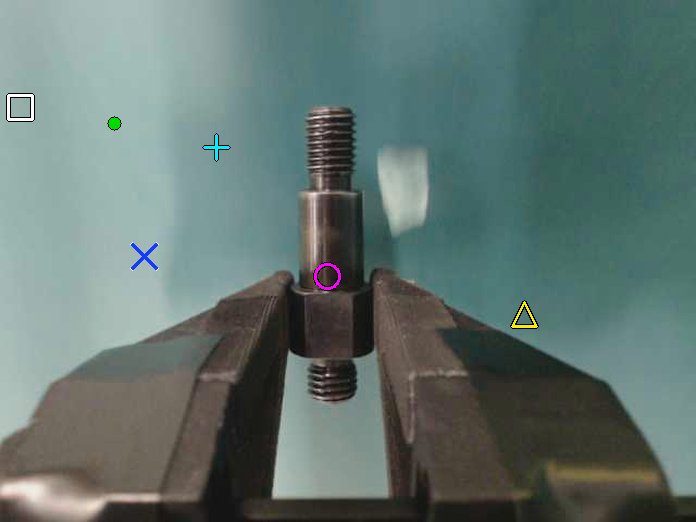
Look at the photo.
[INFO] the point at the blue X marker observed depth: 0.185 m
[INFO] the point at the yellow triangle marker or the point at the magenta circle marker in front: The point at the magenta circle marker
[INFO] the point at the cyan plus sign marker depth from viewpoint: 0.179 m
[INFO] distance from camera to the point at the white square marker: 0.179 m
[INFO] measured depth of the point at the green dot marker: 0.178 m
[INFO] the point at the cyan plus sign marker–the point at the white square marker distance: 0.051 m
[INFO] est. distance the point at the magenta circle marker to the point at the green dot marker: 0.071 m
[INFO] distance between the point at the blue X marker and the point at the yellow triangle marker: 0.100 m
